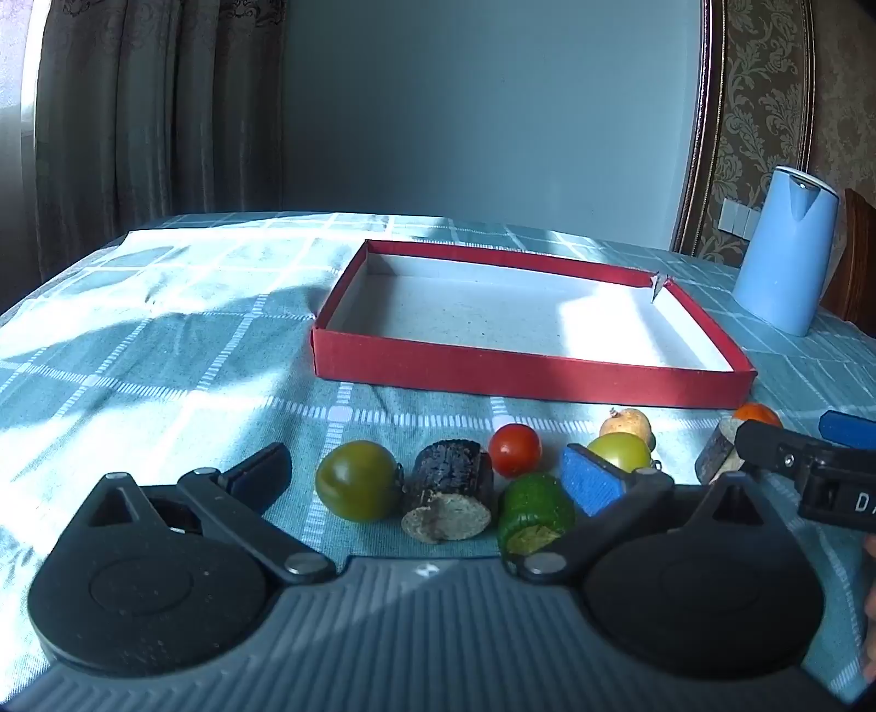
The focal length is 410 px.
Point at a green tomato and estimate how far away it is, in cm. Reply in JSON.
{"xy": [360, 475], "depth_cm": 14.8}
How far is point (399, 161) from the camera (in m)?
1.11
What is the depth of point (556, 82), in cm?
90.1
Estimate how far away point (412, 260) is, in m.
0.39
